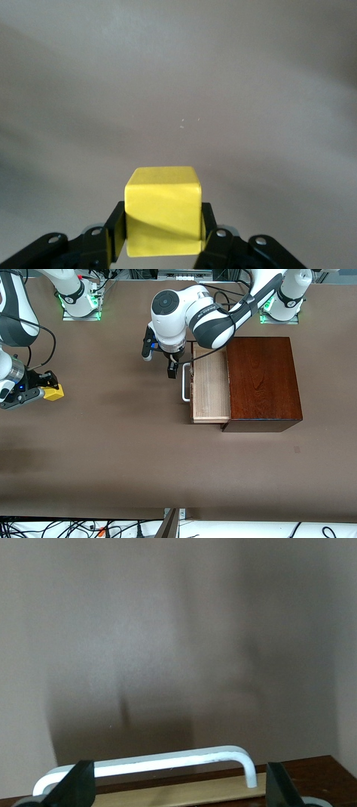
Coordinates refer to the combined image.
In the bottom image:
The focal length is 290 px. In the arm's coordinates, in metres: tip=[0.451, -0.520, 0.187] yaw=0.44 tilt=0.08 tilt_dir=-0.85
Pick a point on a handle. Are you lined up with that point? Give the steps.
Handle: pixel (148, 764)
Where the gripper would land: (187, 682)
Offset right in the image ≈ -0.028 m
Offset up in the image ≈ -0.027 m
Image right, in the arm's axes = (cos(yaw), sin(yaw)) = (cos(0.44), sin(0.44)) = (0.905, 0.426)
Image up, in the arm's axes = (-sin(yaw), cos(yaw)) = (-0.426, 0.905)
Move = offset right × image right + offset up × image up = -0.028 × (0.905, 0.426) + (-0.027) × (-0.426, 0.905) = (-0.014, -0.036) m
Goal = tip + move = (0.451, -0.520) + (-0.014, -0.036) = (0.437, -0.556) m
Distance to move = √((-0.014)² + (-0.036)²) = 0.039 m
Lined up (within 0.02 m)? 0.039 ≥ 0.02, so no
